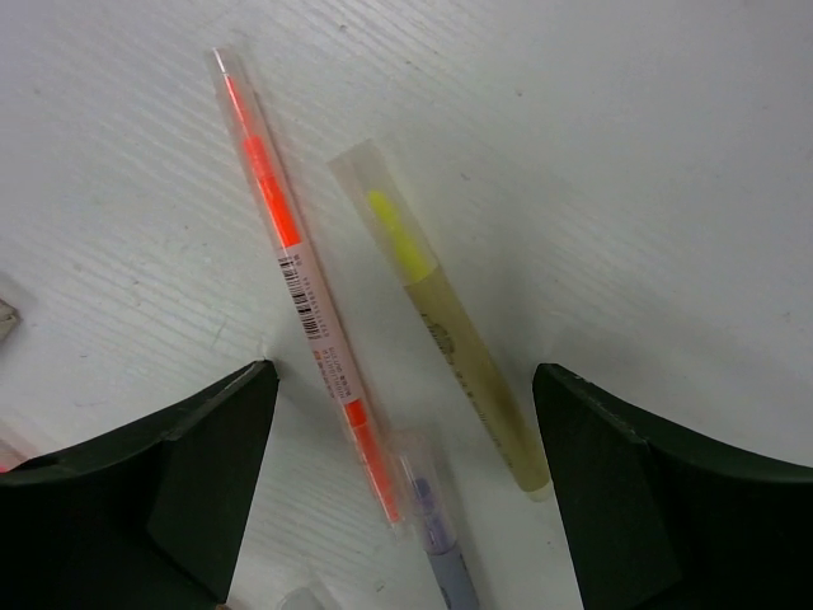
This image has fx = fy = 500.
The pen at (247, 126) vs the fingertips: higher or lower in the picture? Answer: Higher.
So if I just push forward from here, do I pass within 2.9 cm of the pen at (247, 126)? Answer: No.
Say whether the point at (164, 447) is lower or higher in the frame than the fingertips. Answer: Lower.
